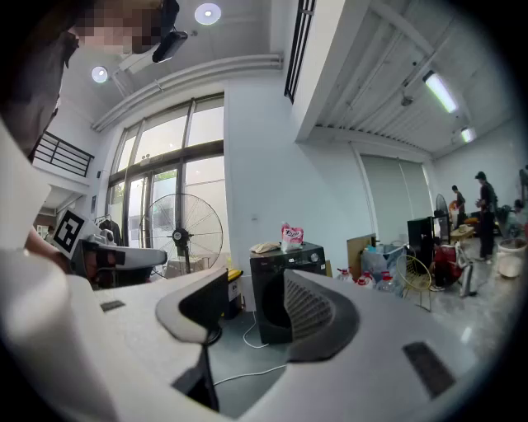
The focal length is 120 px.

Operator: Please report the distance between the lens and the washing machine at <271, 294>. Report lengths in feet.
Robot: 2.9 ft
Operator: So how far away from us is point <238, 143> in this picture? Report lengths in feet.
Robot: 6.3 ft
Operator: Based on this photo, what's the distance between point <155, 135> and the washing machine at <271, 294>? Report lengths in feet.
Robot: 13.4 ft
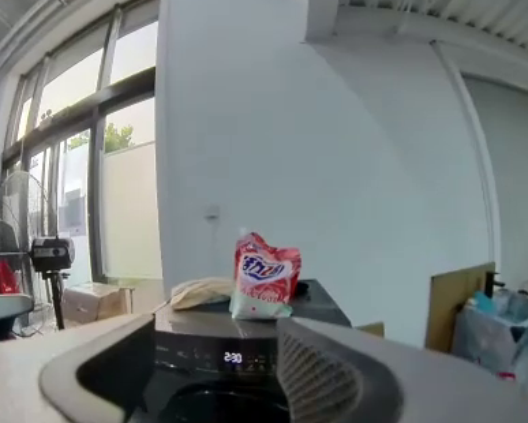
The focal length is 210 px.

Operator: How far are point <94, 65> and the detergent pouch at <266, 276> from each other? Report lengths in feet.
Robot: 10.8 ft
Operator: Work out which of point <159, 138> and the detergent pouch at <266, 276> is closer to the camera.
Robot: the detergent pouch at <266, 276>
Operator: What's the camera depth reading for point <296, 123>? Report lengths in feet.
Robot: 4.3 ft
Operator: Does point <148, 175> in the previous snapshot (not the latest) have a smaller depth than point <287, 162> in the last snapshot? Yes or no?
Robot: no
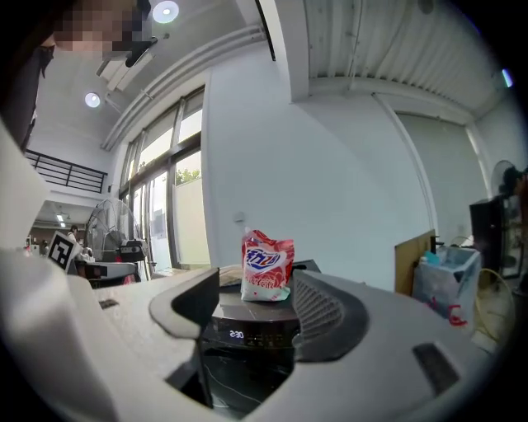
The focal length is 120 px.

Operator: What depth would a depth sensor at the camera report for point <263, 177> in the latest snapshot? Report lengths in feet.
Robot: 3.8 ft
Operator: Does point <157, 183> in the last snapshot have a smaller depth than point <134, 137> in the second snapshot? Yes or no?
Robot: no
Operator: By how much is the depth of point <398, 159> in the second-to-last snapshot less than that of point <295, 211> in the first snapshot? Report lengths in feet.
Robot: 1.7 ft
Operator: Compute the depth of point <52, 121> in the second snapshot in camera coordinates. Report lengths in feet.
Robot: 5.7 ft
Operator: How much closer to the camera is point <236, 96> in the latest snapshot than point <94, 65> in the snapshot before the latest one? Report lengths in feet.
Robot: 1.5 ft
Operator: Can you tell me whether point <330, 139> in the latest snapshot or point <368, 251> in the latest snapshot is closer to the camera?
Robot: point <368, 251> in the latest snapshot
